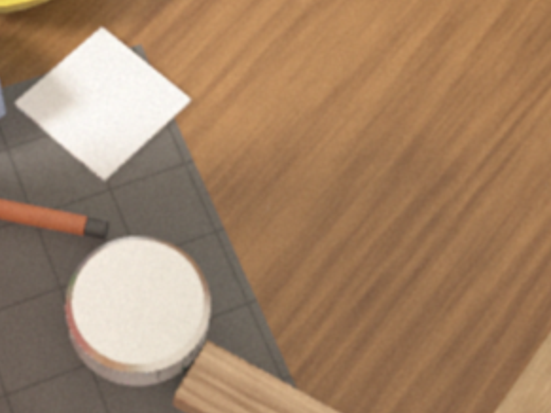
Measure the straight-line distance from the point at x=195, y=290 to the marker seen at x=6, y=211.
13.4cm

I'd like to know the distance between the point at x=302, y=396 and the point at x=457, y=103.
24.4cm

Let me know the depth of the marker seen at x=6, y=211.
70.3cm

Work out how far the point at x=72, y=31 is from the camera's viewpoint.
77.7cm

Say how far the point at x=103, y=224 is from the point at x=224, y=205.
8.1cm

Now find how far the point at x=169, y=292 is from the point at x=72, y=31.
21.8cm

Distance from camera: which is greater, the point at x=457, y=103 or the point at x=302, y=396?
the point at x=457, y=103

